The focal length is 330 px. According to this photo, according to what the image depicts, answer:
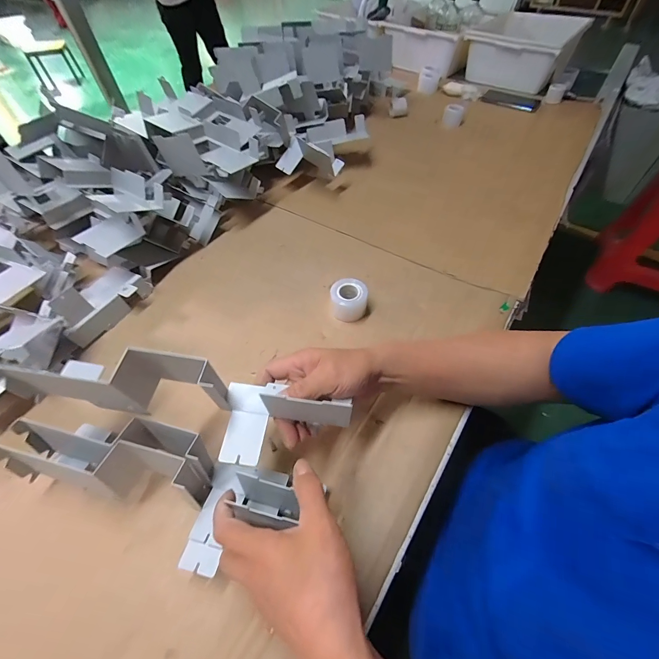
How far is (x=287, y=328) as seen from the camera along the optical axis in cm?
53.3

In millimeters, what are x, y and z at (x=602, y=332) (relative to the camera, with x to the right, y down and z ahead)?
(290, 2, 347)

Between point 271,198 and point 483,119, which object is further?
point 483,119

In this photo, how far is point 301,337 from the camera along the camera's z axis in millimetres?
515

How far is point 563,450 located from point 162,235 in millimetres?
697

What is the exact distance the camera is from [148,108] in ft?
2.266

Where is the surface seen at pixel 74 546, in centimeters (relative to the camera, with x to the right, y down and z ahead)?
(-27.7, 23.6, 37.6)

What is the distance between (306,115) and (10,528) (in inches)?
34.53

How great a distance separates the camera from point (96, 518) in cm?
38.7

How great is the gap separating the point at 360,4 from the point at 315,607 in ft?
6.602

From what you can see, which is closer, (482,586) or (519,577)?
(519,577)

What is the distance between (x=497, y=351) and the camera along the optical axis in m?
0.389

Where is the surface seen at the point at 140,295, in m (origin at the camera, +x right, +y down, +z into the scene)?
(-0.317, -0.058, 0.569)

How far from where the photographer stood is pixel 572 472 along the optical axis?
0.956 ft

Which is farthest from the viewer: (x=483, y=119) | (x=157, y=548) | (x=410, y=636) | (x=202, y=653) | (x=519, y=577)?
(x=483, y=119)

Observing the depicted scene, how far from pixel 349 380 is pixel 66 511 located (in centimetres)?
35.9

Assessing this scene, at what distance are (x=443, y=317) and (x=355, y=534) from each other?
332mm

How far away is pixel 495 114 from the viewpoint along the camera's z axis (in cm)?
92.0

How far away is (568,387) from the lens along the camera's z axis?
1.149 ft

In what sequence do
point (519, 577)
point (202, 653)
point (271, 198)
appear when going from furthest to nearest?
1. point (271, 198)
2. point (202, 653)
3. point (519, 577)

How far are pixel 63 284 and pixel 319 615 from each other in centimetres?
59.7

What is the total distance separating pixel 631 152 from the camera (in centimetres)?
111.1

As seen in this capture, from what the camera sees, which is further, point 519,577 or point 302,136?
point 302,136
